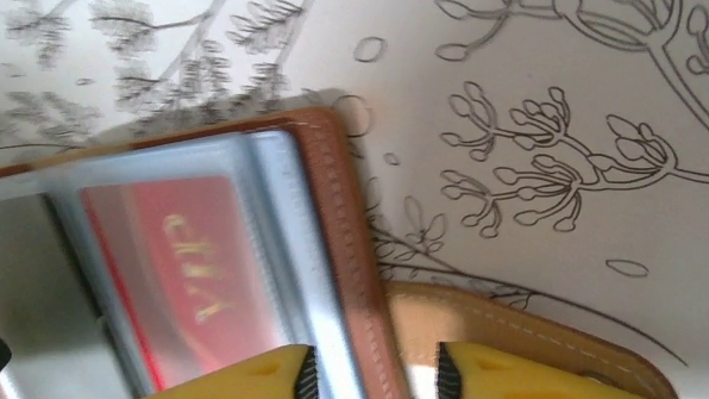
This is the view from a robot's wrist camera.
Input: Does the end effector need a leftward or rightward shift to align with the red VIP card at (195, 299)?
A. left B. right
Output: A
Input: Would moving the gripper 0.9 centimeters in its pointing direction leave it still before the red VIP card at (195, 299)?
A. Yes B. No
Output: A
